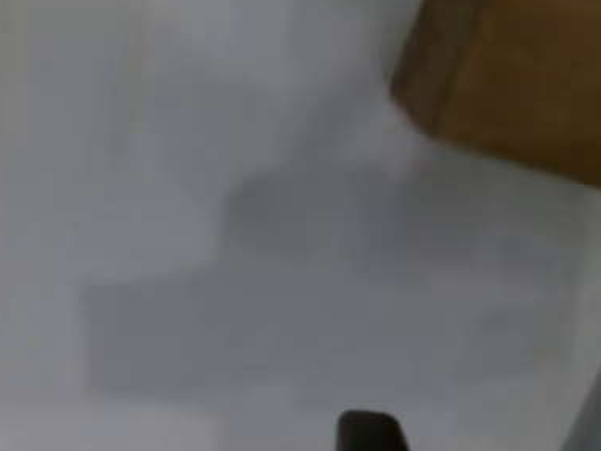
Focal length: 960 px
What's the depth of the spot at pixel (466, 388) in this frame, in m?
0.171
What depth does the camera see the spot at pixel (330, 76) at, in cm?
15.1
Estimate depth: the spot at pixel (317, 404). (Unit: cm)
16.9
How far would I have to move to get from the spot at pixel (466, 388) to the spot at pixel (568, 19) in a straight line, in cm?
7.2
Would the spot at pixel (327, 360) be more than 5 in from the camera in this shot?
Yes.
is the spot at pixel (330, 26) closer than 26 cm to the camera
Yes.
